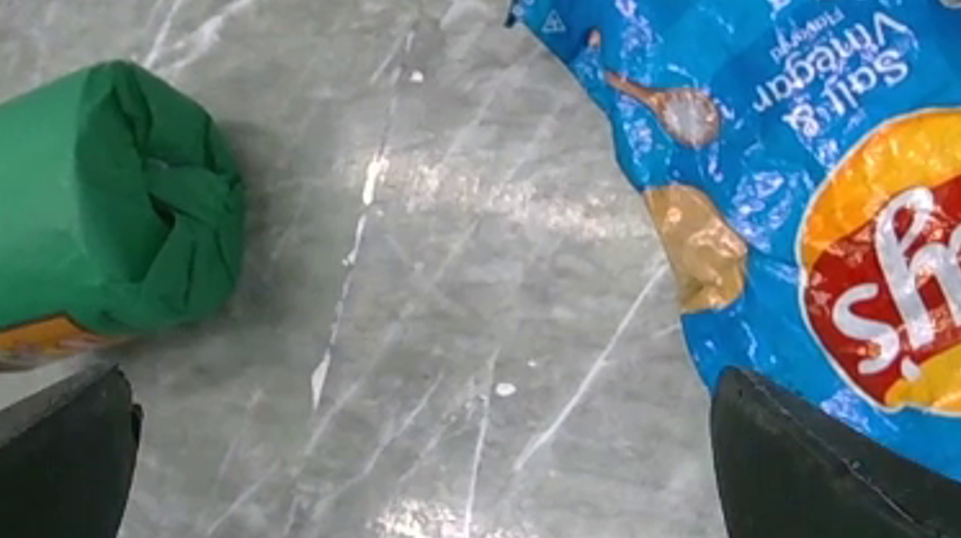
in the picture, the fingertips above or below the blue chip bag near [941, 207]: below
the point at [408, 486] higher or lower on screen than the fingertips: lower
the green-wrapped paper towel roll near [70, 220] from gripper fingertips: 27.5 cm
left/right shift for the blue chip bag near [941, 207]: right by 15.7 cm
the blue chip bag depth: 31.6 cm
